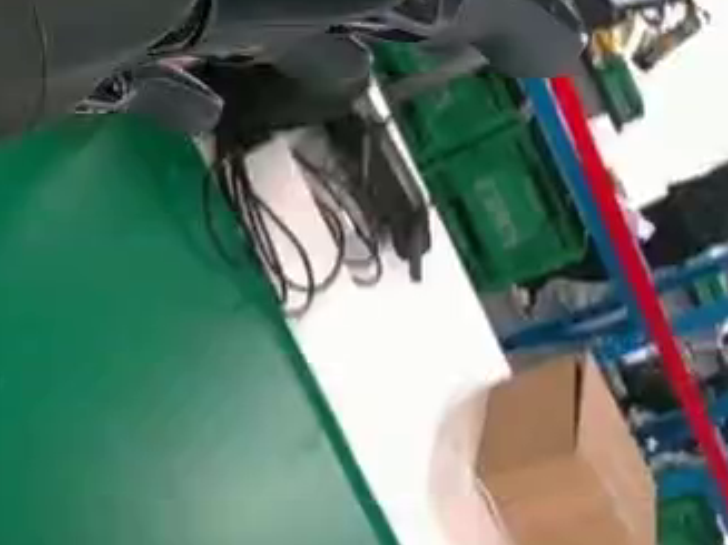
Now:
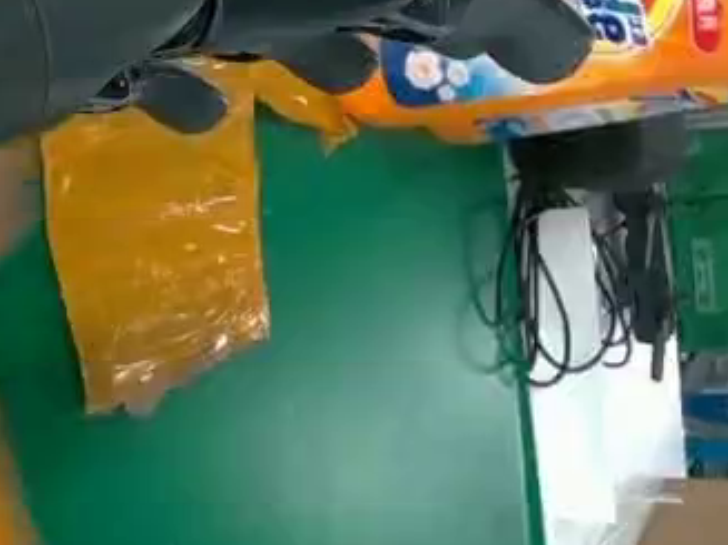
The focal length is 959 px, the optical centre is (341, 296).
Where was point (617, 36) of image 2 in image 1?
out of view
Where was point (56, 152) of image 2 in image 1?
out of view
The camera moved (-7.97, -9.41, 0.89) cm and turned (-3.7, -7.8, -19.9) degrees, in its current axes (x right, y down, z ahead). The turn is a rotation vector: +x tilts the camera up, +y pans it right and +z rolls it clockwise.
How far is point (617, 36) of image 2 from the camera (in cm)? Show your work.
In image 1: out of view, so can't triangulate
Depth ≈ 43.3 cm
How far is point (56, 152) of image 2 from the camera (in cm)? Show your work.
In image 1: out of view, so can't triangulate
Depth ≈ 33.7 cm
